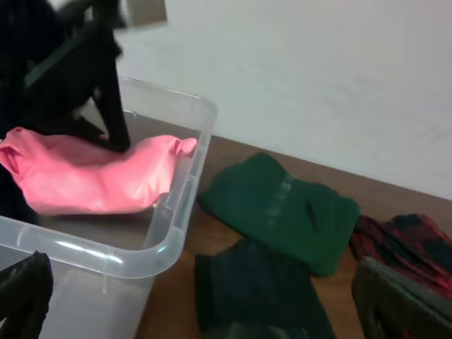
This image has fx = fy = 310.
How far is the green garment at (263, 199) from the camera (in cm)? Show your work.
Physical size: about 17.4 cm
Edges: (217, 175), (346, 243)
Apparent size = sqrt((346 - 217)^2 + (243 - 175)^2) = 146 px
Depth = focal length * physical size / apparent size = 310 * 17.4 / 146 = 36.9 cm
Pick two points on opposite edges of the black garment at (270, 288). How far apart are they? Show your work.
Physical size: about 10.8 cm
Edges: (196, 284), (314, 291)
Apparent size = sqrt((314 - 196)^2 + (291 - 284)^2) = 118 px
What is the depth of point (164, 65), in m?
0.564
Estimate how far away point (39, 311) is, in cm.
8.9
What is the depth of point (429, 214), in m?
0.531
